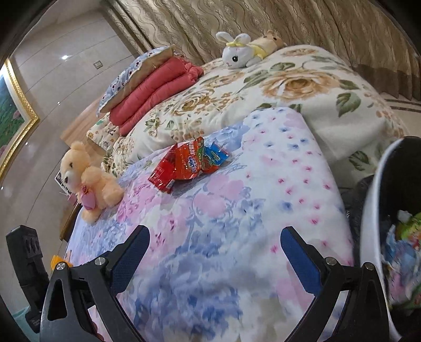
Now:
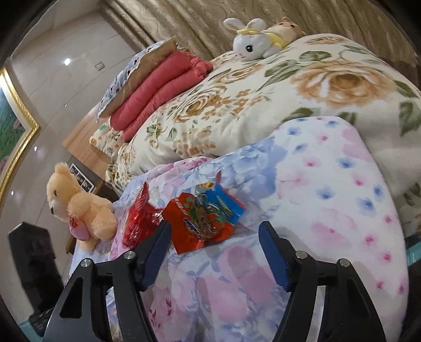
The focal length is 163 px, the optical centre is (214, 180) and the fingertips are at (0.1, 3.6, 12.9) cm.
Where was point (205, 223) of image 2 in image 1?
[199, 163]
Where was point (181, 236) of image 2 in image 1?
[180, 171]
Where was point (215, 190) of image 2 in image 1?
[209, 147]
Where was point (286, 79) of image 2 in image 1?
[257, 84]
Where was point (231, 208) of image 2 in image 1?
[219, 156]
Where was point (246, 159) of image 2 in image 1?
[225, 134]
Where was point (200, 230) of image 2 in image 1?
[196, 167]
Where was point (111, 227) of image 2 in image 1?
[120, 192]
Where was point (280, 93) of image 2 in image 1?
[251, 94]
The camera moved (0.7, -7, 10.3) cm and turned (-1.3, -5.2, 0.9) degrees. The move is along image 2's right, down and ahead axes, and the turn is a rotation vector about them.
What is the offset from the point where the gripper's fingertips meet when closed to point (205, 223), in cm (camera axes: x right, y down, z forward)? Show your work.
In image 1: (199, 163)
Lens distortion: small
With the camera's turn undone = (199, 163) rotated by (1.3, 5.2, -0.9) degrees = (214, 159)
Parallax in y = 159 - 223 = -64 px
Pixels from centre = 159 - 180 = -21 px
Depth = (focal length * move down - pixels from centre * move ahead) / parallax = (163 * (-7) - (-21) * 10.3) / (-64) = (-1141 - (-216.3)) / (-64) = -924.7 / (-64) = 14.4 cm
Right of the camera = (x - centre x) * depth / focal length = (205 - 214) * 14.4 / 163 = -0.8 cm
Down from the camera = (y - centre y) * depth / focal length = (223 - 180) * 14.4 / 163 = 3.8 cm
From the fingertips = (right, down, depth) - fingertips = (-0.8, 3.8, 14.4) - (0.1, 3.6, 12.9) = (-0.9, 0.2, 1.5) cm
Between the fingers? maybe
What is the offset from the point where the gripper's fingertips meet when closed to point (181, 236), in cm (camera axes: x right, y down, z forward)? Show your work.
In image 1: (180, 171)
Lens distortion: too large to triangulate
Depth by eye ~ 14.6 cm
Right of the camera ~ -3.1 cm
Down from the camera ~ 5.4 cm
From the fingertips = (right, down, depth) - fingertips = (-3.1, 5.4, 14.6) - (0.1, 3.6, 12.9) = (-3.2, 1.8, 1.7) cm
Between the fingers? no
